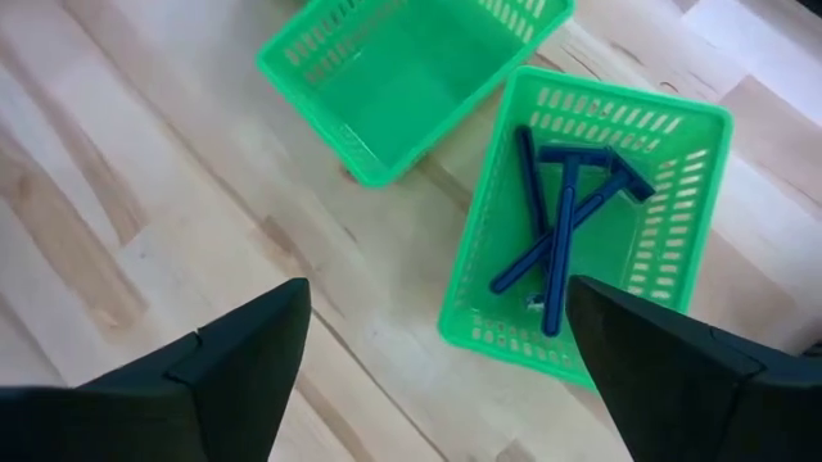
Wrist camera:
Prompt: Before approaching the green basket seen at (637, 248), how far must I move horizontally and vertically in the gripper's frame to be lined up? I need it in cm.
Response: right: 12.7, then down: 4.4

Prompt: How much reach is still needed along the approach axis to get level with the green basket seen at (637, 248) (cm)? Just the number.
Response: 13.4

